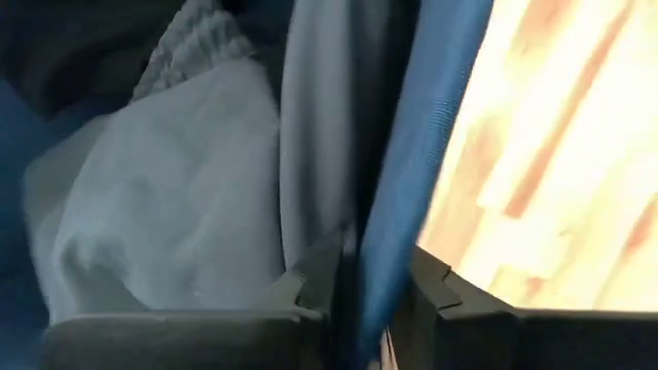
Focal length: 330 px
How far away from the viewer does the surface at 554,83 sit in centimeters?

32.0

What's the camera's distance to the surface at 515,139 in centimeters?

32.7

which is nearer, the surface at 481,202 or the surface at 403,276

surface at 403,276

